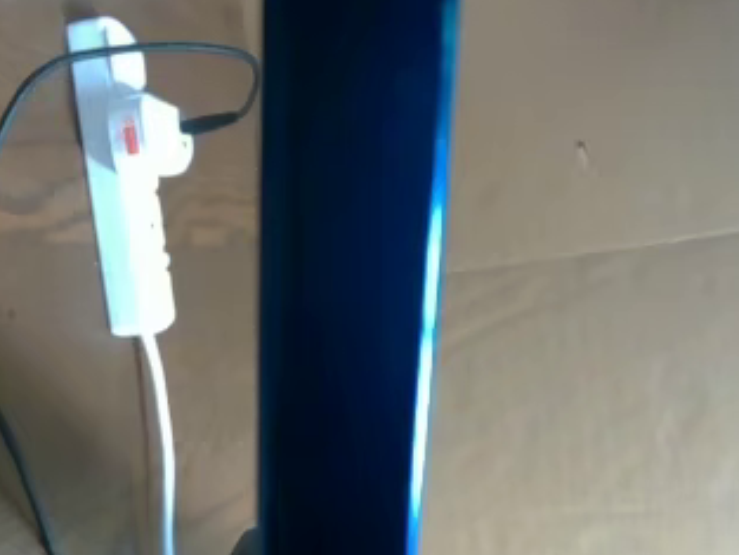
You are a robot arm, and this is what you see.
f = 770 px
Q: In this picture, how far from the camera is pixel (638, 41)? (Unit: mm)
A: 843 mm
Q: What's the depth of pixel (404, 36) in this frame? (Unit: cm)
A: 4.9 cm
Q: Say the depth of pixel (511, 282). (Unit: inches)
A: 34.6 in
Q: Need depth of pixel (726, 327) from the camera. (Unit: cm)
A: 84.1 cm
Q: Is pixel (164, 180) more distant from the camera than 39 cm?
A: yes
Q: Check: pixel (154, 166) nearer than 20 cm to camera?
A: no
